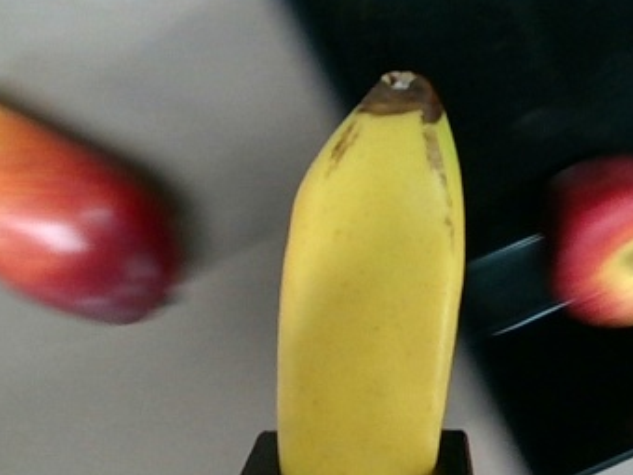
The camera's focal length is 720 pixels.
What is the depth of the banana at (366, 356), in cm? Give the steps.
Physical size ≈ 3.2 cm
Edge pixels: (279, 349), (452, 363)
Apparent size = √((452 − 279)² + (363 − 349)²) = 174 px
Distance = focal length × physical size ÷ apparent size = 720 × 3.2 ÷ 174 = 13.2 cm
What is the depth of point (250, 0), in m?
0.302
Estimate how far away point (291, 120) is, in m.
0.324
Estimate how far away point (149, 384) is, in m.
0.366
